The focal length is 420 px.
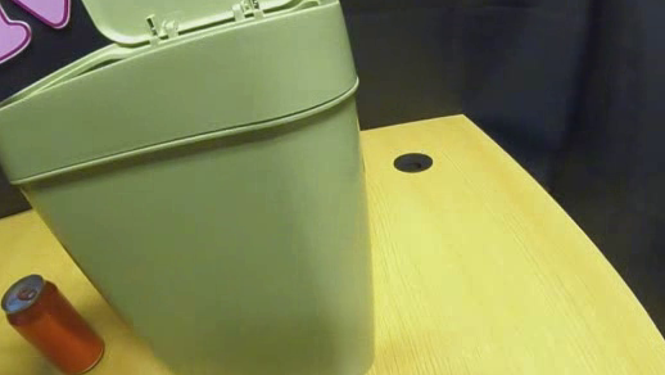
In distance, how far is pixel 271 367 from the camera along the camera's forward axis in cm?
26.3

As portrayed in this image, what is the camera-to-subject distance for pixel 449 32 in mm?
538

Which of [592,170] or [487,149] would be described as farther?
[592,170]

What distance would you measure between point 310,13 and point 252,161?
71 mm

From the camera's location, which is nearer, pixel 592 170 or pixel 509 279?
pixel 509 279

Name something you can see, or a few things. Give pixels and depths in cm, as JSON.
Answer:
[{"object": "pop can", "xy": [54, 324], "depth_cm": 27.9}, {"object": "garbage bin", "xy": [218, 249], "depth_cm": 19.4}, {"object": "bench", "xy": [539, 301], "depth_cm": 32.8}]

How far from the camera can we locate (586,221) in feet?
2.195

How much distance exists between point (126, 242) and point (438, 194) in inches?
15.00

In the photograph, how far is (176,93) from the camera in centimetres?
14.3

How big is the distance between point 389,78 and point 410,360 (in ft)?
1.450

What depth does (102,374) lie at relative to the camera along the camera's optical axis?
1.014 ft

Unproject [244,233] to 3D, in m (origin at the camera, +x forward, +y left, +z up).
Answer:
(0.188, 0.041, -0.024)

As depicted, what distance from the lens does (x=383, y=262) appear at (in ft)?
1.329

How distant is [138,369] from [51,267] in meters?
0.284

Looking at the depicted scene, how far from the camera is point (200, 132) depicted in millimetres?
154

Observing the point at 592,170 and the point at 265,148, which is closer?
the point at 265,148

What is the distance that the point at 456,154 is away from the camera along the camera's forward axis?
0.566 metres

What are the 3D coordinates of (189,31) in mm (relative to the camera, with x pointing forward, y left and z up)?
(303, 110, 149)
